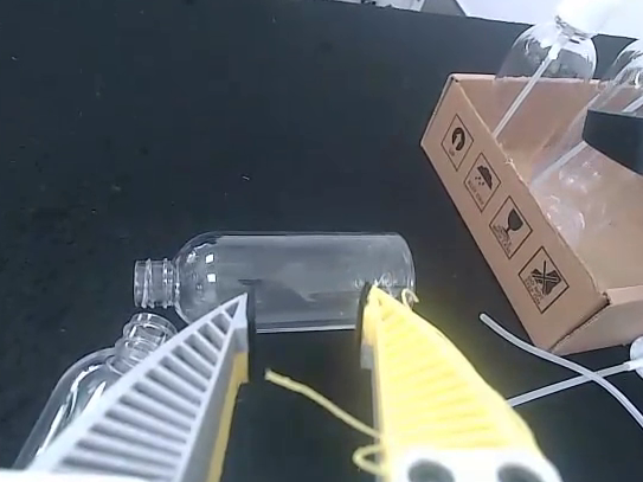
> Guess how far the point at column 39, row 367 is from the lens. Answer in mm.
206 mm
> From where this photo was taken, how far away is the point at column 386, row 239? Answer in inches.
9.3 in
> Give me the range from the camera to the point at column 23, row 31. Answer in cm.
32.9 cm
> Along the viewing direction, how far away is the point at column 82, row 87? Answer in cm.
31.1 cm
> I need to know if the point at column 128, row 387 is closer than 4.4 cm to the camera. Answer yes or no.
no
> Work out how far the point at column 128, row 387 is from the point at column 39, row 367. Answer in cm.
13.4 cm
